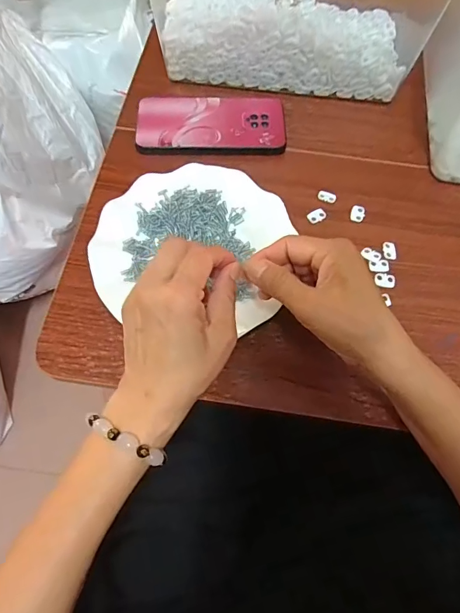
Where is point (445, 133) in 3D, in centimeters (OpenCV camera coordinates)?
(22.2, -17.8, 41.9)

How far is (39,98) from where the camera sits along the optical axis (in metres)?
0.639

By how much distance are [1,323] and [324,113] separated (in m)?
0.699

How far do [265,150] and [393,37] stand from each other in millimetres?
235

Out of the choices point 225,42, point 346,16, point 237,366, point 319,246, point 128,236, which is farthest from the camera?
point 346,16

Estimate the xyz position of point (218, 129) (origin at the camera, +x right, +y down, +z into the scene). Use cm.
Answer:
(-1.3, -19.5, 44.8)

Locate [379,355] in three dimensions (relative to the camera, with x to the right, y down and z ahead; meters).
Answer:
(0.099, 0.032, 0.268)

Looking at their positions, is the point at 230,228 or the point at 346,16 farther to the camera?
the point at 346,16

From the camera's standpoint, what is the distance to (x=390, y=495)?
0.459m

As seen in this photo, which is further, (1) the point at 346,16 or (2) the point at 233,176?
(1) the point at 346,16

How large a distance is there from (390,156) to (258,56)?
0.603 ft

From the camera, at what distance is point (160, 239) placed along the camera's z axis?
1.289 ft

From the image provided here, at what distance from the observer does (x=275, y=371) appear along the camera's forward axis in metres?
0.353

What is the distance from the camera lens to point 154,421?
0.263 meters

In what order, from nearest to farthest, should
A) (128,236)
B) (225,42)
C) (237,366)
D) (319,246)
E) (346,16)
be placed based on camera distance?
(319,246) < (237,366) < (128,236) < (225,42) < (346,16)

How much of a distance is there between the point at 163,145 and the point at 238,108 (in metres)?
0.098

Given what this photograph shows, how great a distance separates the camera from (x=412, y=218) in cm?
42.0

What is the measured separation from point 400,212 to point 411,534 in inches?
13.57

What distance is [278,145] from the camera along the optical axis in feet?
1.457

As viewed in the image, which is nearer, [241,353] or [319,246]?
[319,246]

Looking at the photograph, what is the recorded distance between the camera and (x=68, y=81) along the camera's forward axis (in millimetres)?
690

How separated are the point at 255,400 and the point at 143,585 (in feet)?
0.655

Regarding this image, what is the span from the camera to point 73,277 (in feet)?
1.259
